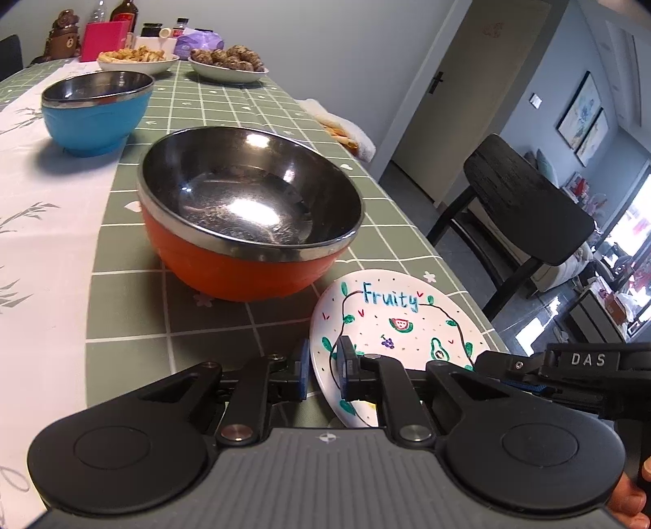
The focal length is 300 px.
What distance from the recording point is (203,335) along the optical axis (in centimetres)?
15.7

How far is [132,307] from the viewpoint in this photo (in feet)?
0.486

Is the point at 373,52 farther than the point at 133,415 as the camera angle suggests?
Yes

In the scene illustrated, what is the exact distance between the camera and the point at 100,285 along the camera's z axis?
147 mm

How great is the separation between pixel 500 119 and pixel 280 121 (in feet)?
7.224

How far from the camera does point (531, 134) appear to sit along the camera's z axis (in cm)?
202.2

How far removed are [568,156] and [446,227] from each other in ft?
10.457

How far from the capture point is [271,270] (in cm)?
13.0

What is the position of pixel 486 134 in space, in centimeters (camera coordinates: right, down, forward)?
(125.5, -107.7, 196.6)

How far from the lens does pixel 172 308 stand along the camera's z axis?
15.9 cm

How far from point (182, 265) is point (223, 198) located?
0.073 meters

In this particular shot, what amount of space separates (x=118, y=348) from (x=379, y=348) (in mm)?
155

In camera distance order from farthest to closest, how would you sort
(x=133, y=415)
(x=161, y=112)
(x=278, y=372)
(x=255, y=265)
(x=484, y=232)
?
(x=484, y=232) → (x=161, y=112) → (x=255, y=265) → (x=278, y=372) → (x=133, y=415)

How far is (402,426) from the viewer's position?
0.061m

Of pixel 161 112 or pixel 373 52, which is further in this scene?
pixel 373 52

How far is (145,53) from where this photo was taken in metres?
0.429

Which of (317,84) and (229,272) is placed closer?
(229,272)

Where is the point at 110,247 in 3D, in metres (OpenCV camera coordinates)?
(-0.146, -0.017, 0.168)

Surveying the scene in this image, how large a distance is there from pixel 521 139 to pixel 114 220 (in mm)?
2821

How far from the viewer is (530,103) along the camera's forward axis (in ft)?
5.685

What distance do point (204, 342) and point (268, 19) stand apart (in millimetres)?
1175

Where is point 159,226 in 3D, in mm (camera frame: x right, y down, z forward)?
(-71, -20, 116)

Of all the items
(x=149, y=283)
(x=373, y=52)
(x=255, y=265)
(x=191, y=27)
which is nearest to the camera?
(x=255, y=265)
